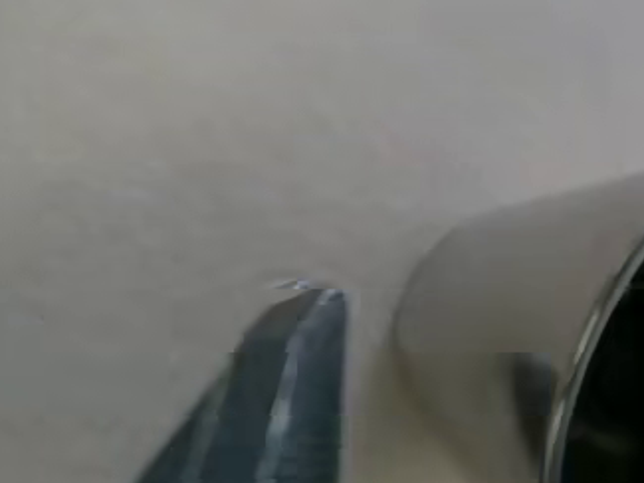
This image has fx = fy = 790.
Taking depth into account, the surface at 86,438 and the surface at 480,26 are 3.5 inches apart.
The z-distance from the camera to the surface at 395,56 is 5.0 inches.
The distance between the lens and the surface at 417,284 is 4.7 inches.
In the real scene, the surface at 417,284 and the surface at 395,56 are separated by 1.5 inches, point to point.
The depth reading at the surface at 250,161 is 4.9 inches.
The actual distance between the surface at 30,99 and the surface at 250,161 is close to 1.3 inches.
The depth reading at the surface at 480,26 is 5.1 inches.
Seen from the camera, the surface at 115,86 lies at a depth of 4.8 inches.
